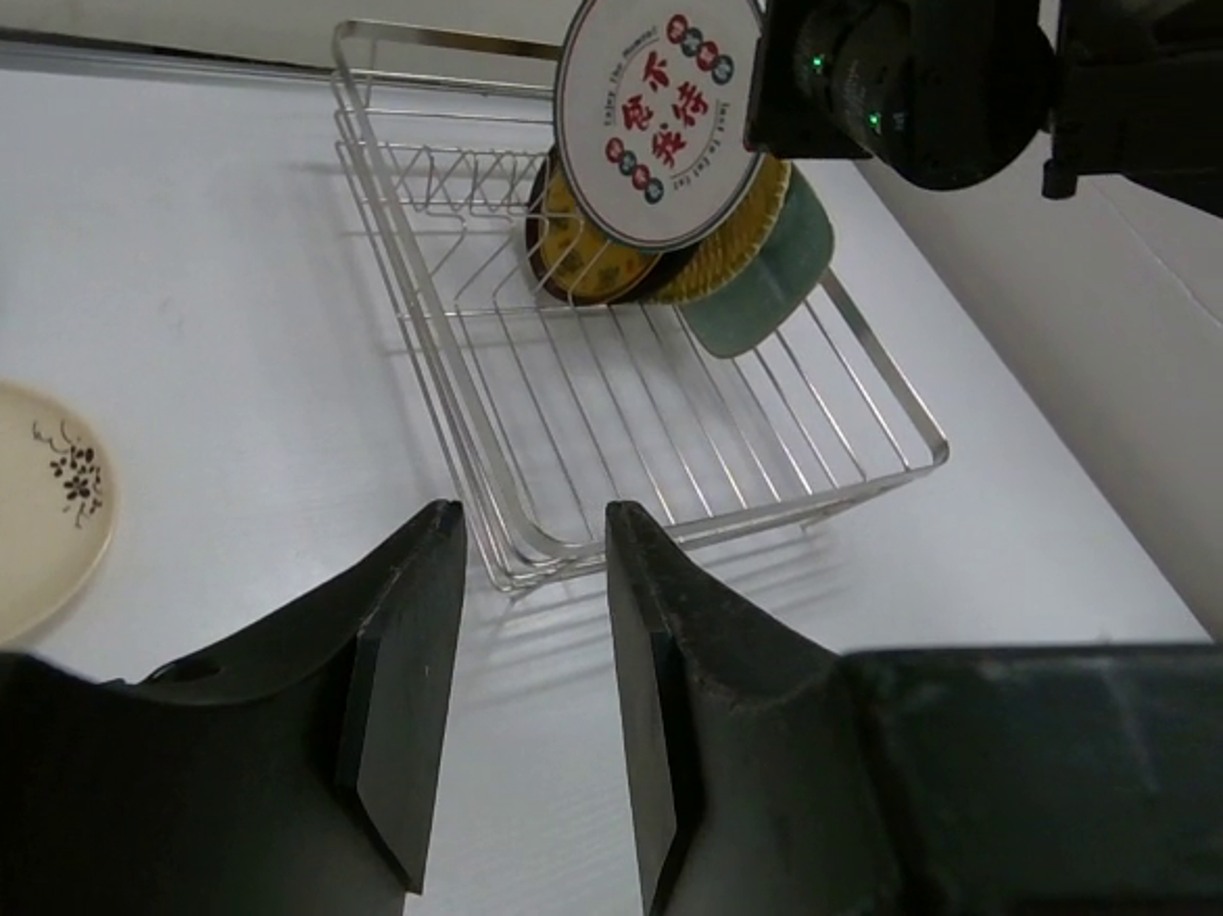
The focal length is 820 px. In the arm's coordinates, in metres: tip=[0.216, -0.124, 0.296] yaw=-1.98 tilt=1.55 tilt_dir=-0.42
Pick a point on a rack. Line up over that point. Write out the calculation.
Rack: pixel (568, 410)
Going straight down, the gripper lands at: (323, 835)
Offset right in the picture: about 0.119 m
Offset up in the picture: about 0.277 m
Picture right, in the arm's axes = (cos(yaw), sin(yaw)) = (cos(-1.98), sin(-1.98)) = (-0.398, -0.917)
Picture up, in the arm's axes = (-sin(yaw), cos(yaw)) = (0.917, -0.398)
Move = offset right * picture right + offset up * picture up = 0.119 * (-0.398, -0.917) + 0.277 * (0.917, -0.398) = (0.207, -0.219) m
Target = tip + move = (0.216, -0.124) + (0.207, -0.219) = (0.423, -0.343) m
Length of the move = sqrt(0.207^2 + (-0.219)^2) = 0.301 m
Lined up before the move (within 0.02 m)? 0.301 >= 0.02, so no
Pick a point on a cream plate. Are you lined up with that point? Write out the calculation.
Cream plate: pixel (3, 489)
Going straight down, the gripper lands at: (323, 835)
Offset right in the picture: about -0.181 m
Offset up in the picture: about 0.144 m
Picture right, in the arm's axes = (cos(yaw), sin(yaw)) = (cos(-1.98), sin(-1.98)) = (-0.398, -0.917)
Picture up, in the arm's axes = (-sin(yaw), cos(yaw)) = (0.917, -0.398)
Move = offset right * picture right + offset up * picture up = -0.181 * (-0.398, -0.917) + 0.144 * (0.917, -0.398) = (0.204, 0.109) m
Target = tip + move = (0.216, -0.124) + (0.204, 0.109) = (0.420, -0.015) m
Length of the move = sqrt(0.204^2 + 0.109^2) = 0.231 m
Lined up (within 0.02 m)? 0.231 >= 0.02, so no
